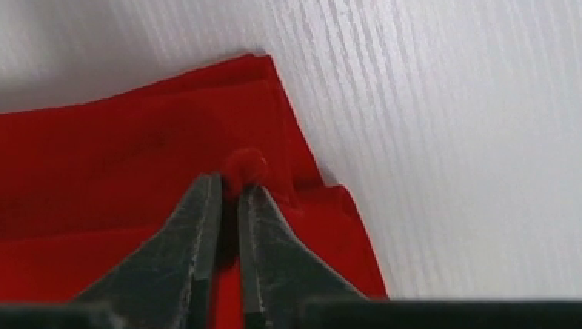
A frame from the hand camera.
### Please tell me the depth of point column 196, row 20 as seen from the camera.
0.204m.

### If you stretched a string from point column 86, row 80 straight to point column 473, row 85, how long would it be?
Roughly 0.129m in a straight line.

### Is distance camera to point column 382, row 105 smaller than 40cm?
Yes

